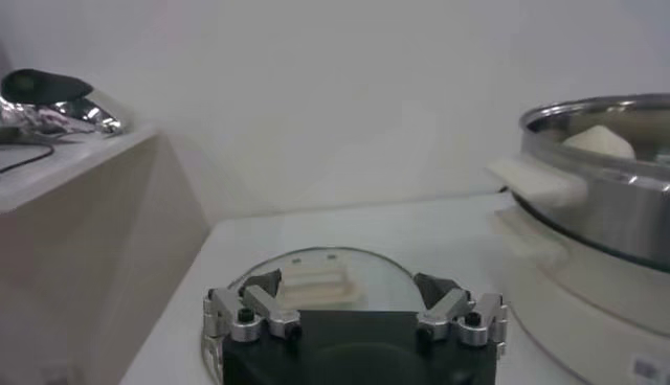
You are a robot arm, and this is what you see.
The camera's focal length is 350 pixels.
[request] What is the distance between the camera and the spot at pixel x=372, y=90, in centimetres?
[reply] Looks like 60.8 cm.
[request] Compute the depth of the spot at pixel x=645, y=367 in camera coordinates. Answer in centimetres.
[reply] Estimated at 26.7 cm.
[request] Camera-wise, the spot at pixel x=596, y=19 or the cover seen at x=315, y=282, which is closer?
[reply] The cover seen at x=315, y=282 is the nearer one.
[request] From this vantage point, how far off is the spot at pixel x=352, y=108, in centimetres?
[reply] 62.0 cm, roughly.
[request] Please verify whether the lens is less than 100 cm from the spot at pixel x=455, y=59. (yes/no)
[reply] yes
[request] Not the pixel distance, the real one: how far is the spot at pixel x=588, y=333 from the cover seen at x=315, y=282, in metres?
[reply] Around 0.275 m.
